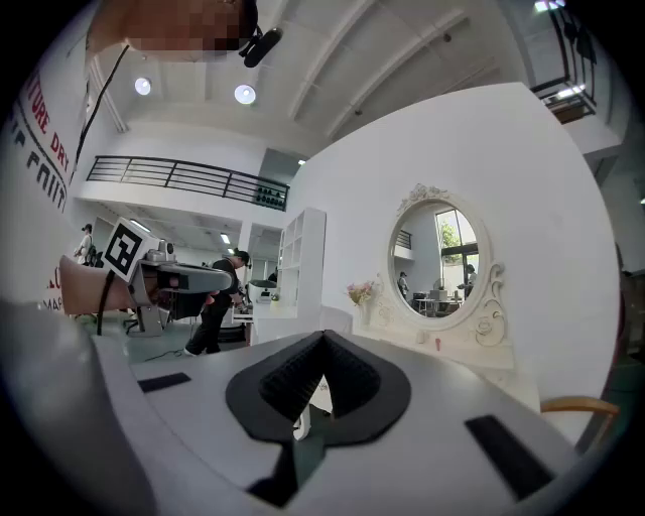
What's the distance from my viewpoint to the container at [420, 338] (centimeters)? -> Approximately 55 centimeters.
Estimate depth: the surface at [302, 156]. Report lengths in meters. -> Approximately 4.02 meters.
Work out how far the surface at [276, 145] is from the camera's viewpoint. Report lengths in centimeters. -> Approximately 367 centimeters.
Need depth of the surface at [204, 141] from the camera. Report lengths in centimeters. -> Approximately 282 centimeters.
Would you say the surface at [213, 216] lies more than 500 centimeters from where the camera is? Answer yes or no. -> No.
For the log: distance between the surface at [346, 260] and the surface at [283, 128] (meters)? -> Approximately 4.81 meters.
